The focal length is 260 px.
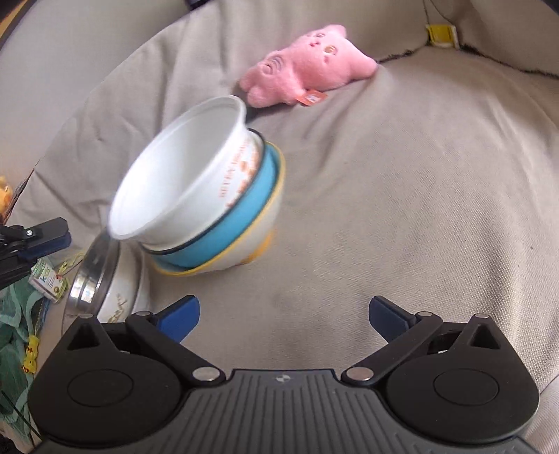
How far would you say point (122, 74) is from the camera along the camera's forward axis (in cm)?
38.4

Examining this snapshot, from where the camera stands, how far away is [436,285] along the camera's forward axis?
17.1cm

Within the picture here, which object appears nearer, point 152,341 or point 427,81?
point 152,341

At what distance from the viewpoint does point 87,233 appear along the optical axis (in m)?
0.606

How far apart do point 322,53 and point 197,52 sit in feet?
0.795

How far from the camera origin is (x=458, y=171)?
212 mm

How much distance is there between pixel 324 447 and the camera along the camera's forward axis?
0.034m

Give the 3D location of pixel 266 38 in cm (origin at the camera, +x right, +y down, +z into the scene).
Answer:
(-3.6, -39.6, 40.8)

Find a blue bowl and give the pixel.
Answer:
(241, 210)

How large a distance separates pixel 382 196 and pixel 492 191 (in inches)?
4.50

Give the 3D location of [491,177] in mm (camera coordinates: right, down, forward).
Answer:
(204, -59, 191)

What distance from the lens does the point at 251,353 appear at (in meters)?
0.204

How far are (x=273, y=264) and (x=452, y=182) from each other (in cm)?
19.3

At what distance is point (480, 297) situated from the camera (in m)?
0.148

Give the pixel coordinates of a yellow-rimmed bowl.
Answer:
(259, 241)

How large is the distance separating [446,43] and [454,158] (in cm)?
41.1

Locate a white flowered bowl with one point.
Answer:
(119,297)

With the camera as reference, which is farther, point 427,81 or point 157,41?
point 157,41

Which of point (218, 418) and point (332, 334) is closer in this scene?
point (218, 418)

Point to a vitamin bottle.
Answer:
(44,279)

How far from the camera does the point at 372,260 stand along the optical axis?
8.05 inches
